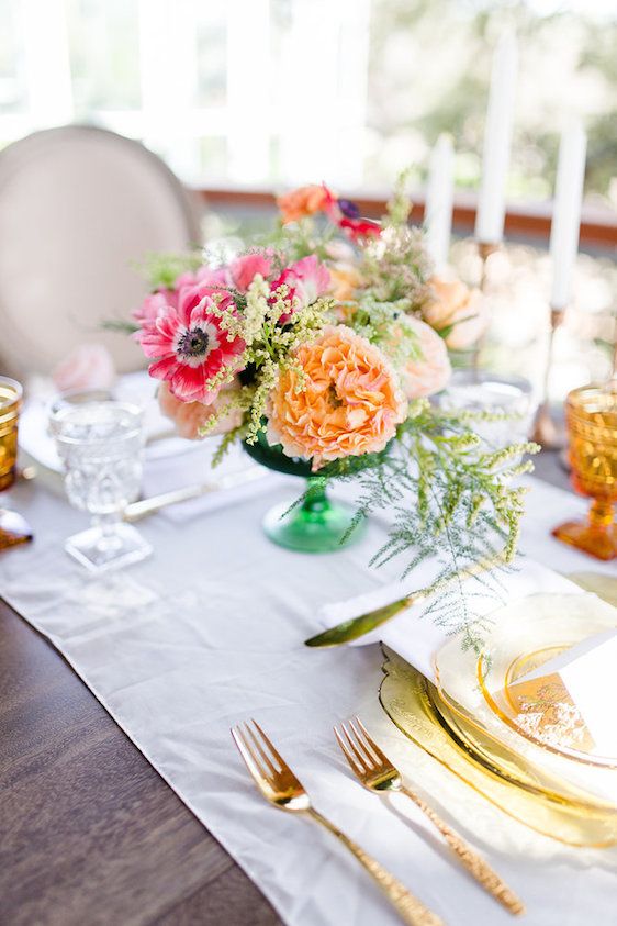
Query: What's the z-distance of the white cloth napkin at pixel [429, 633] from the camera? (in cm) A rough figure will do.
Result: 89 cm.
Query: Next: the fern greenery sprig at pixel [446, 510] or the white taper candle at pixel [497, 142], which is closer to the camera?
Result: The fern greenery sprig.
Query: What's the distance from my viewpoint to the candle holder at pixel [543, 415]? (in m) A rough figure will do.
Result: 1.27 m.
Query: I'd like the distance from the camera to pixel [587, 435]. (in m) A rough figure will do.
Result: 1.03 m.
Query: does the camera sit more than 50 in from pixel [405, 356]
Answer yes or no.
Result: No.
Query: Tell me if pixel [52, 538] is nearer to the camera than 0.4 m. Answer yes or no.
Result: No.
